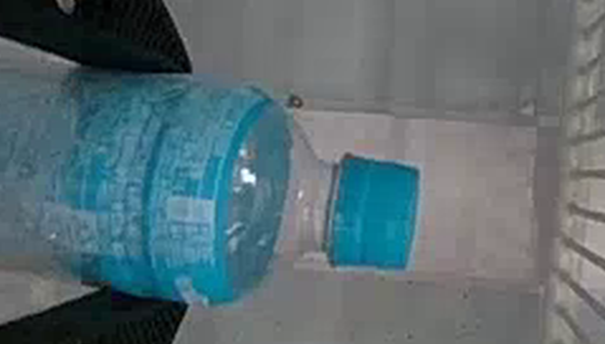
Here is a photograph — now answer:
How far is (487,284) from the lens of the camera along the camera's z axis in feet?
0.97

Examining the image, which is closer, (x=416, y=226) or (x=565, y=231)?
(x=565, y=231)

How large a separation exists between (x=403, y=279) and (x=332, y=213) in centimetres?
15.8

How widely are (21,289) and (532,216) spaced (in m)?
0.28

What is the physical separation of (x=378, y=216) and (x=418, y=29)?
173 millimetres

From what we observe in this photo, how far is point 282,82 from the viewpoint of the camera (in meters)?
0.32

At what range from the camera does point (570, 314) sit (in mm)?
246

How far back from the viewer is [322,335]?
0.32 meters

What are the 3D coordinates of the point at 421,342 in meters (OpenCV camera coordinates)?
(0.068, 0.097, 0.305)

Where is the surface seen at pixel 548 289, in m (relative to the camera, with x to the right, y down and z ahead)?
(0.126, 0.060, 0.267)

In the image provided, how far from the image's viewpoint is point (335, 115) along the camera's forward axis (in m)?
0.31

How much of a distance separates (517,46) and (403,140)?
8.0cm

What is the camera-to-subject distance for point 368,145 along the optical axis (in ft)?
1.00

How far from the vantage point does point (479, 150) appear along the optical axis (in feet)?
0.95

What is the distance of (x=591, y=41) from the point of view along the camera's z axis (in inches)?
9.92

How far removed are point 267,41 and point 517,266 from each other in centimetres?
18.9

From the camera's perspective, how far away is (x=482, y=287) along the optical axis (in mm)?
297

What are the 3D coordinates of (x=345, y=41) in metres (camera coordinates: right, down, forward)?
(0.025, -0.073, 0.309)

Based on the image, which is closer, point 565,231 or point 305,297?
point 565,231
